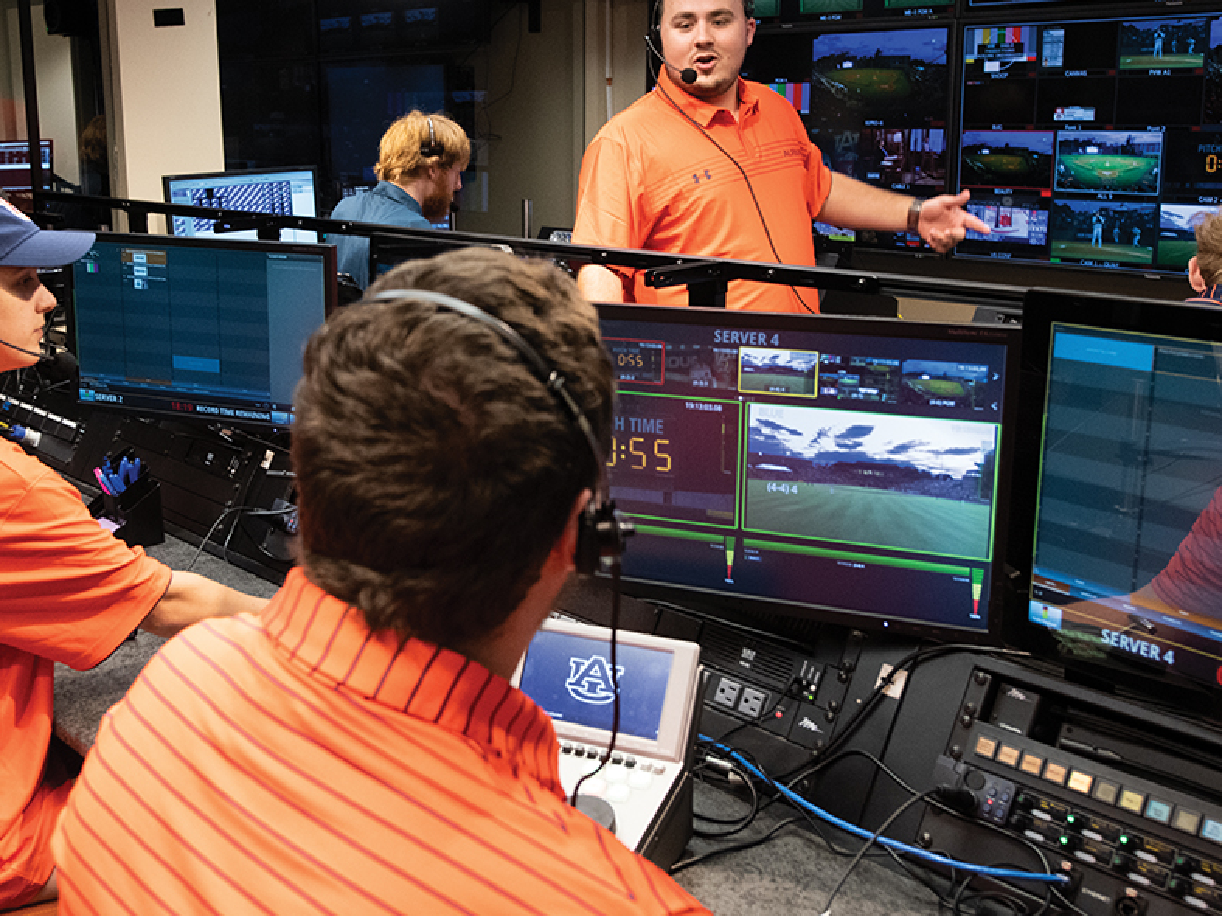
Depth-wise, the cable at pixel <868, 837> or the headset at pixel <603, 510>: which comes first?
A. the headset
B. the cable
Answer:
A. the headset
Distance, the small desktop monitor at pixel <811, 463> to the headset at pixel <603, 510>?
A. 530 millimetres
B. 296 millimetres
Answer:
A. 530 millimetres
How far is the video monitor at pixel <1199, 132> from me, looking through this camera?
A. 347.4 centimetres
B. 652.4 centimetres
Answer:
A. 347.4 centimetres
